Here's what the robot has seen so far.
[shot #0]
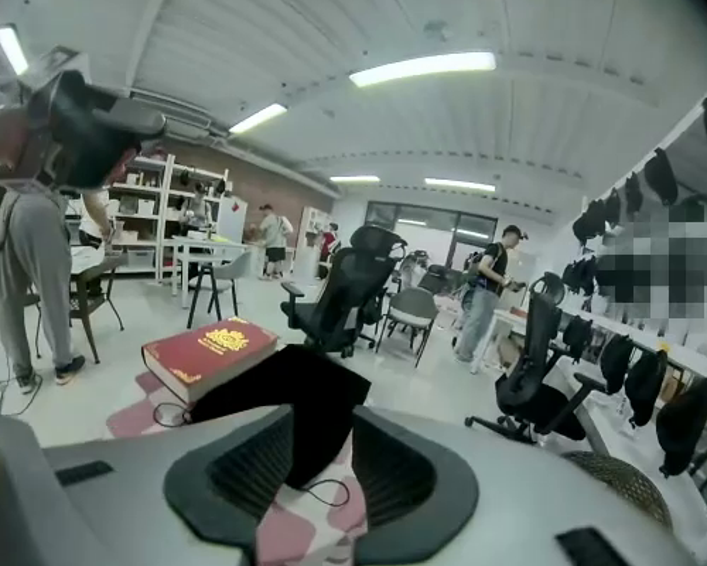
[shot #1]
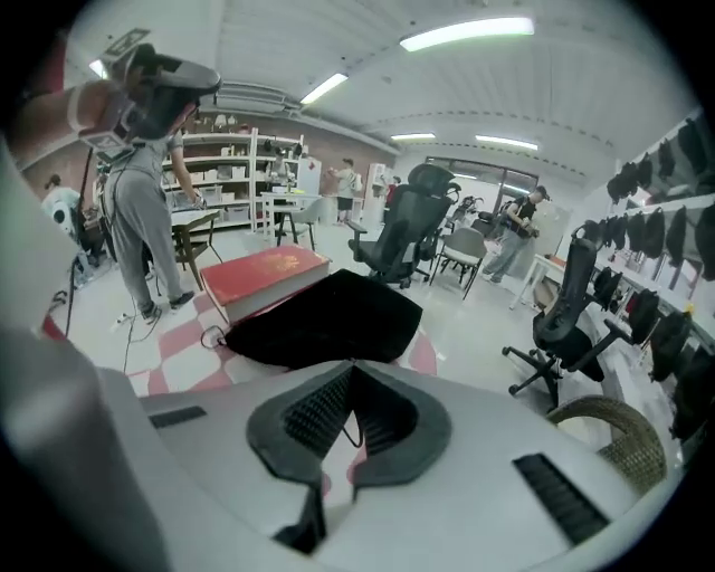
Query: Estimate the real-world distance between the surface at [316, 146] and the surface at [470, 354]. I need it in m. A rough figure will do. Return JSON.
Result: {"answer_m": 5.1}
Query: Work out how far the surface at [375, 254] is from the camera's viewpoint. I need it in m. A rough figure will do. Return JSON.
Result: {"answer_m": 1.2}
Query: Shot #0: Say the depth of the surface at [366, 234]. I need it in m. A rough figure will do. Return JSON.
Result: {"answer_m": 1.2}
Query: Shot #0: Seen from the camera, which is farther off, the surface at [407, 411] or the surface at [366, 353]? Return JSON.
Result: {"answer": "surface at [366, 353]"}
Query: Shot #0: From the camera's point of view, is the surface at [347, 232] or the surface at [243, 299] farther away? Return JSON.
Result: {"answer": "surface at [347, 232]"}
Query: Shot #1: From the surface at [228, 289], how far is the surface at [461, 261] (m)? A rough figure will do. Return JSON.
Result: {"answer_m": 2.0}
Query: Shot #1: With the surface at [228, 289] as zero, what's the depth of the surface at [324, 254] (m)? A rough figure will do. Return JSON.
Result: {"answer_m": 2.1}
